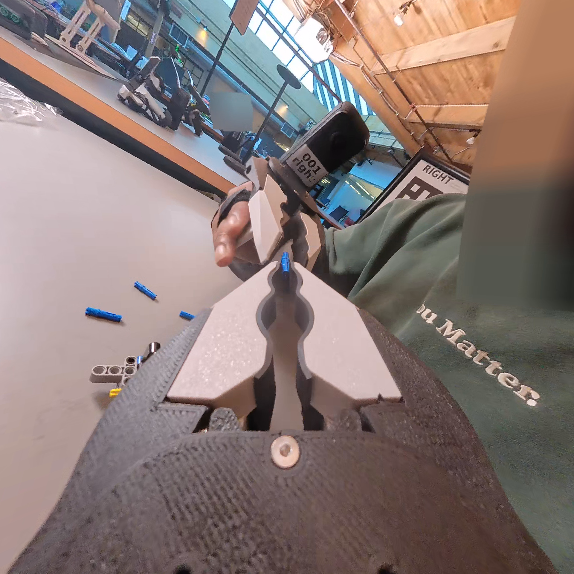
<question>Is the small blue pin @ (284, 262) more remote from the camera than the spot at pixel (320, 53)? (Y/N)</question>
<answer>N.</answer>
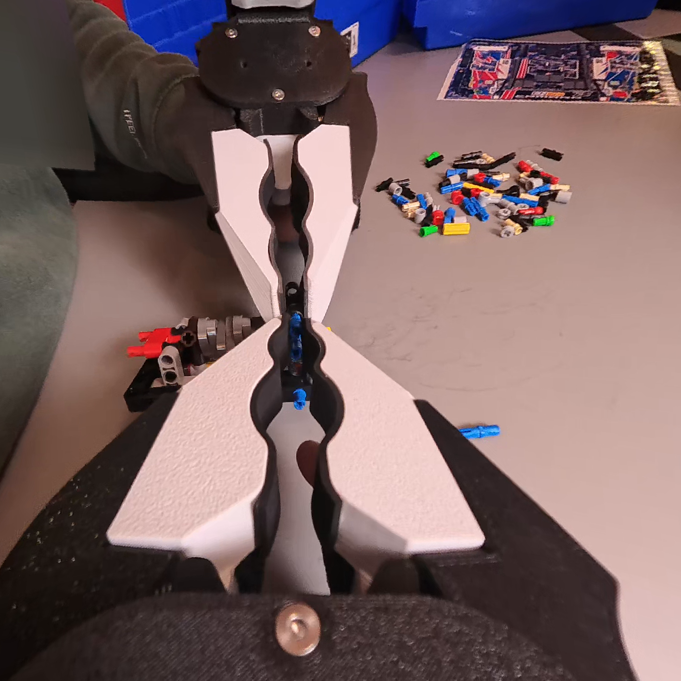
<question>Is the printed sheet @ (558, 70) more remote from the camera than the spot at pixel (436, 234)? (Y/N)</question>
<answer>Y.</answer>
